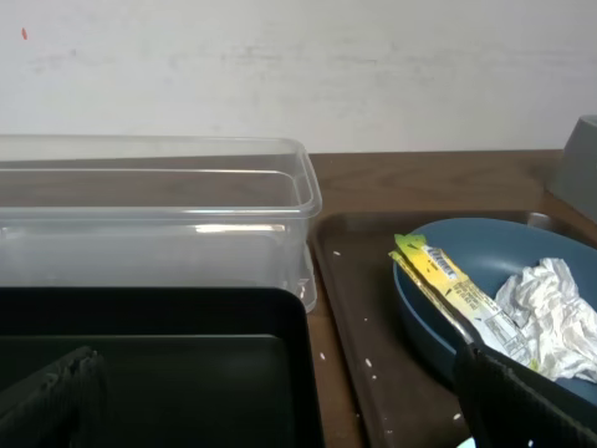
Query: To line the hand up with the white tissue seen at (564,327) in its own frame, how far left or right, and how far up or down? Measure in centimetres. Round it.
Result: The alignment correction needed for the white tissue seen at (564,327) in the end effector's frame is 21 centimetres to the right and 13 centimetres down.
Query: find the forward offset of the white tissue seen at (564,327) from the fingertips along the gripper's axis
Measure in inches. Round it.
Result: The approach-axis offset between the TCP and the white tissue seen at (564,327) is 6 inches.
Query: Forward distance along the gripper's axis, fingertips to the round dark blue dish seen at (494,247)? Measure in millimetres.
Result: Along the gripper's pointing direction, the round dark blue dish seen at (494,247) lies ahead of the fingertips by 258 millimetres.
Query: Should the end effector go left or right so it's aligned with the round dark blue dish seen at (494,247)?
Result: The lateral correction needed for the round dark blue dish seen at (494,247) is to the right.
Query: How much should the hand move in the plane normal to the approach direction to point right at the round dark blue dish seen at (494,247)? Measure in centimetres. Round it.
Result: The in-plane displacement from the gripper axis to the round dark blue dish seen at (494,247) amounts to 20 centimetres to the right and 11 centimetres down.
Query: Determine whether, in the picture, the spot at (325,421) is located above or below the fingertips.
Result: In the picture, the spot at (325,421) is below the fingertips.
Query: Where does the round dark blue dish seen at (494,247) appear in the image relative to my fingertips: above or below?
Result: The round dark blue dish seen at (494,247) appears above the fingertips in the image.
